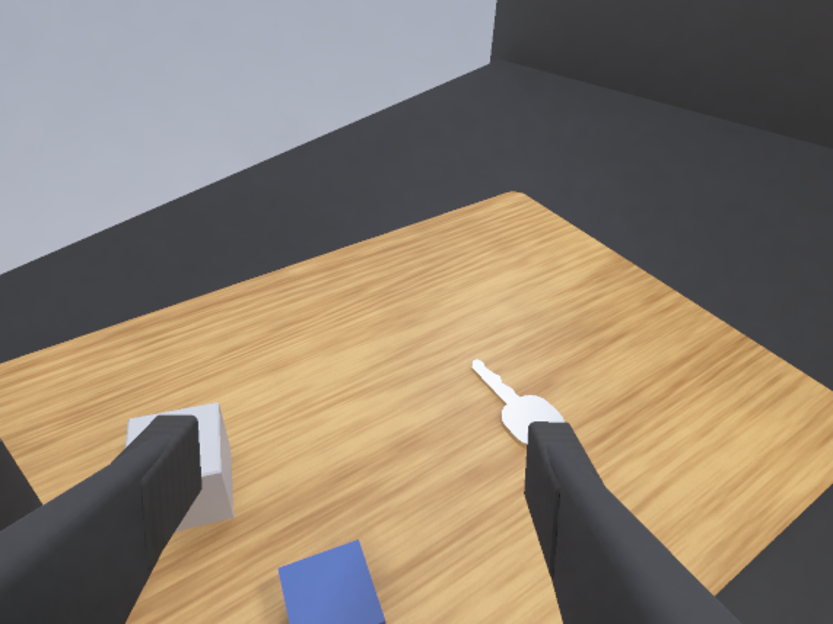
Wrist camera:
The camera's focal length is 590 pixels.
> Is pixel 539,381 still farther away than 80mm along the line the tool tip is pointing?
Yes.
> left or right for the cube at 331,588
left
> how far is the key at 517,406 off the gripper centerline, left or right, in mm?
right: 57
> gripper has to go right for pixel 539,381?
Yes.
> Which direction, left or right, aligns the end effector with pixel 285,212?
left
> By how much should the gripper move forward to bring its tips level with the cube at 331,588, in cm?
3.7
